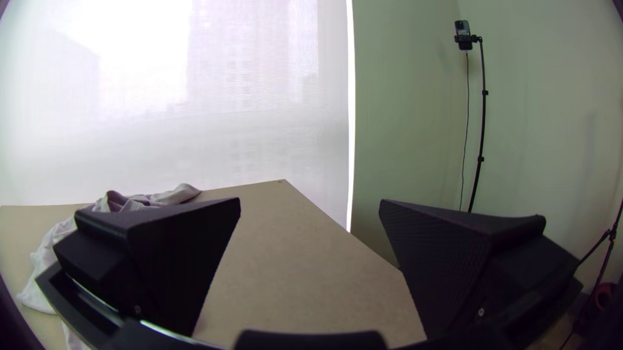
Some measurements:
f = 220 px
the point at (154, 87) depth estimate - 17.8 inches.
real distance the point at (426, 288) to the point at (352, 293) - 7.4 inches.
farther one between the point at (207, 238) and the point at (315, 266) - The point at (315, 266).
